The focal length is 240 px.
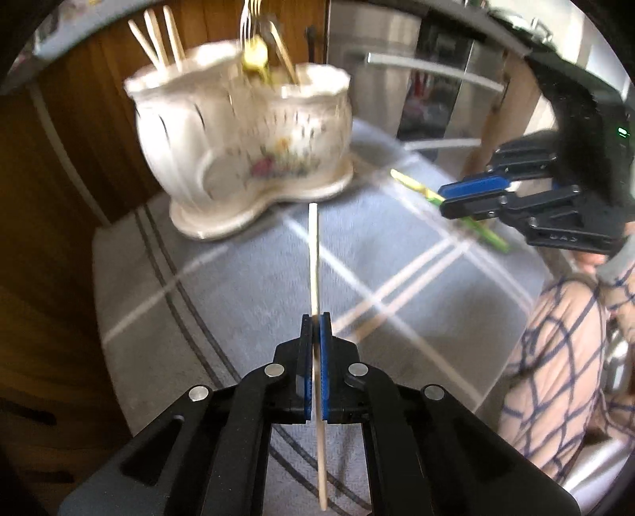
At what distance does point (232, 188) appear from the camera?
0.170 m

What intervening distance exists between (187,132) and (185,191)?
4.8 cm

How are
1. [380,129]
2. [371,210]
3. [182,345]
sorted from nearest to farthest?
[182,345], [371,210], [380,129]

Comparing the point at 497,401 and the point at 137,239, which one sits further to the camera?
the point at 137,239

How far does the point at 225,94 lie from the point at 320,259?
148 mm

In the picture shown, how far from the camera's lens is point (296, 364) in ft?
0.283

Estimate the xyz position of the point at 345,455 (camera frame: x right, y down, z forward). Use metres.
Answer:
(0.018, 0.128, 0.123)

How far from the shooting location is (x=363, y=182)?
266mm

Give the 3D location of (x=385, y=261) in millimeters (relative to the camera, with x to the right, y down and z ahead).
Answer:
(59, 0, 209)

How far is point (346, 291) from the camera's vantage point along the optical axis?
0.192 metres

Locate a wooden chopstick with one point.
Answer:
(313,254)

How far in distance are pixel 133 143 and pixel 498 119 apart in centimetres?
99.0

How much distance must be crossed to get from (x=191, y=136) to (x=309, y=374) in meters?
0.143

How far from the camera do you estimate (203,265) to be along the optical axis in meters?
0.198

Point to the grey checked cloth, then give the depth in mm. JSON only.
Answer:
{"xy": [246, 286], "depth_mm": 190}

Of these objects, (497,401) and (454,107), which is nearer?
(497,401)

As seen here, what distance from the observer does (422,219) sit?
0.784ft

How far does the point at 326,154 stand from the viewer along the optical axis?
0.598 feet

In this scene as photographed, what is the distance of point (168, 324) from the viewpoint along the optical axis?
0.167 metres

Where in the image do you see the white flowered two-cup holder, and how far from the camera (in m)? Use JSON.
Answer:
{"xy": [242, 131], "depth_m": 0.139}
